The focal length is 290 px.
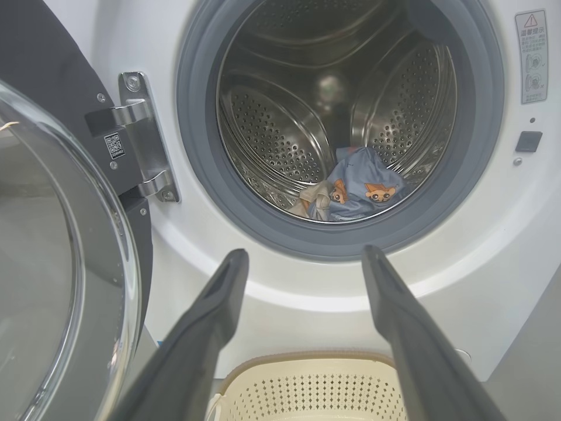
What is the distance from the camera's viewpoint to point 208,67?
27.2 centimetres

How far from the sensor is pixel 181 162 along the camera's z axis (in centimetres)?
33.4

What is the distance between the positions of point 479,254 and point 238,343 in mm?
370

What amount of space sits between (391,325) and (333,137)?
587 millimetres

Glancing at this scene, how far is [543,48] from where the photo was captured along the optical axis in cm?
22.5

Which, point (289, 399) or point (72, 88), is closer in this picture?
point (72, 88)

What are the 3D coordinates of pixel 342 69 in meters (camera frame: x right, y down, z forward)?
(0.120, -0.277, 0.546)

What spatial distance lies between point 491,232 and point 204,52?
14.77 inches

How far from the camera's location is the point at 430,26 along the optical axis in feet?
0.82

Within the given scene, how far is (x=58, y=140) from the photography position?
0.495 feet

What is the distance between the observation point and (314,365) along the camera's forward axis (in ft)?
1.44

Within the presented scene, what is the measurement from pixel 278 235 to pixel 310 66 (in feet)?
1.20

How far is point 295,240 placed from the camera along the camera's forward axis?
0.38m

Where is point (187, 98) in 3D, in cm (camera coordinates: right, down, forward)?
(-9.2, -11.1, 29.1)

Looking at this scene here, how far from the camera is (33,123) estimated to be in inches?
5.61

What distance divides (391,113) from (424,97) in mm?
72

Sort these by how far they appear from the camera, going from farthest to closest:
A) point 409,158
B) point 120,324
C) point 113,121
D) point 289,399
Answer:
point 409,158, point 289,399, point 113,121, point 120,324

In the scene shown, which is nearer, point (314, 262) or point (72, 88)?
point (72, 88)

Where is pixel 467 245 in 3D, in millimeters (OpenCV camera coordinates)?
(237, 45, 343)

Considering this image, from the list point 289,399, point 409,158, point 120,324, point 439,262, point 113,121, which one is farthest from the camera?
point 409,158

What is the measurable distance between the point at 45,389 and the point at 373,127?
0.62 metres

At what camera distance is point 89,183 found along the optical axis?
17.3 cm

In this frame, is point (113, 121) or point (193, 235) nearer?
point (113, 121)
